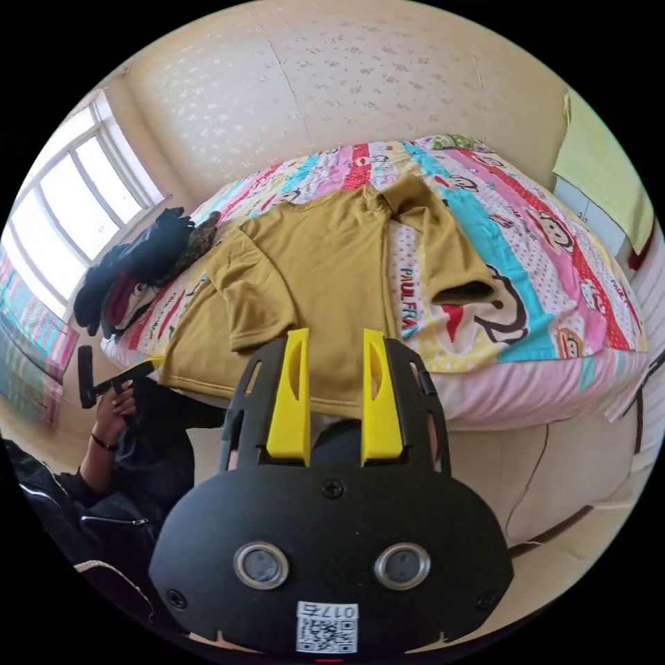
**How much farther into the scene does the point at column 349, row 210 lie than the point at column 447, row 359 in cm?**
about 23.9 cm

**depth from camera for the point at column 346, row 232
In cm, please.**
about 42.7 cm

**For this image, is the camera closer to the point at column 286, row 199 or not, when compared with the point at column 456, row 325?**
no

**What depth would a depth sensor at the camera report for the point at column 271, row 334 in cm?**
about 30.1 cm

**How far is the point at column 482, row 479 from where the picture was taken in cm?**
about 60.3 cm

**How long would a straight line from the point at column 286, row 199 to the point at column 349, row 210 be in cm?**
about 41.1 cm

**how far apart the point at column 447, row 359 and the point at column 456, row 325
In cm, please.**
about 5.7 cm

